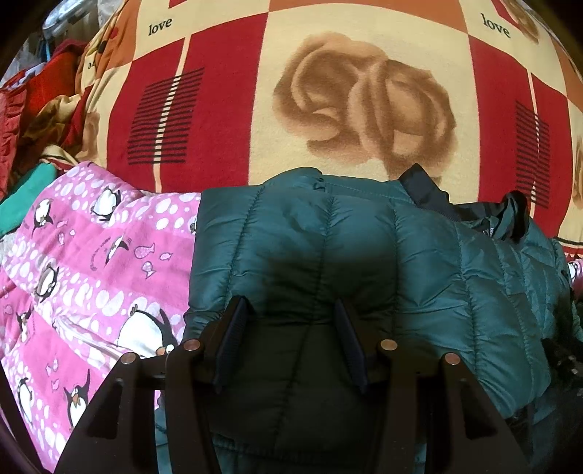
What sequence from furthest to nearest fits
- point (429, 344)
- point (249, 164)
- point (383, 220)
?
point (249, 164), point (383, 220), point (429, 344)

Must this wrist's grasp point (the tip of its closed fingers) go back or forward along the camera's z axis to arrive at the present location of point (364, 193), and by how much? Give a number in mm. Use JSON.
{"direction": "forward", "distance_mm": 49}

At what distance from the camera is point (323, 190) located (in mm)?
179

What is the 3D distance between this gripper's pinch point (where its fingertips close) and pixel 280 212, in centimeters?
5.5

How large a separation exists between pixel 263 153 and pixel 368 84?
0.441 feet

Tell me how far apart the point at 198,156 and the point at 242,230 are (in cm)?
16.8

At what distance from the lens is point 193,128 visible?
0.748 ft

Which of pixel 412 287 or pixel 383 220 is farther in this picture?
pixel 383 220

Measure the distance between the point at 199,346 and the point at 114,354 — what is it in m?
0.101

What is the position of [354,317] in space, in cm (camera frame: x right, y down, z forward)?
(2.7, 3.1, 8.9)

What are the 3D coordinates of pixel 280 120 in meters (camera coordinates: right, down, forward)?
(-0.012, -0.129, 0.208)

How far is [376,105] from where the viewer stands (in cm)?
18.4

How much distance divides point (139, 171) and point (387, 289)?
12.91 inches

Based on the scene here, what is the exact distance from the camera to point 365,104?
186 millimetres

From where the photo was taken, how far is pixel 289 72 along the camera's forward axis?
0.190 meters

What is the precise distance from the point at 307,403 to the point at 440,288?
9.0cm

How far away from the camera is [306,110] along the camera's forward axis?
0.654ft

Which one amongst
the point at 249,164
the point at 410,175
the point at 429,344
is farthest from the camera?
the point at 249,164

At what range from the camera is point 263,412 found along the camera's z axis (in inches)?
2.82

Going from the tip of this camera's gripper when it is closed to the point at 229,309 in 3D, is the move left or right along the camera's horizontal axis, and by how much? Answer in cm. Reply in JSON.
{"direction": "left", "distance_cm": 2.8}

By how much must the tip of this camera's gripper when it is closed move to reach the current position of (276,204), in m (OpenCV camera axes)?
(-0.009, -0.060, 0.008)

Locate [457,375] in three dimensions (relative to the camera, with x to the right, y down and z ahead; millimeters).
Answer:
(57, 45, 51)

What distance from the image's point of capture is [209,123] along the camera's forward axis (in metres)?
0.223

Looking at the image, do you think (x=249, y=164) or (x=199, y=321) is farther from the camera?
(x=249, y=164)

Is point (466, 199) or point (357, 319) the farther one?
point (466, 199)

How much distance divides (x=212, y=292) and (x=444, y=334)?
0.388ft

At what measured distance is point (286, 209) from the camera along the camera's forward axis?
0.136 metres
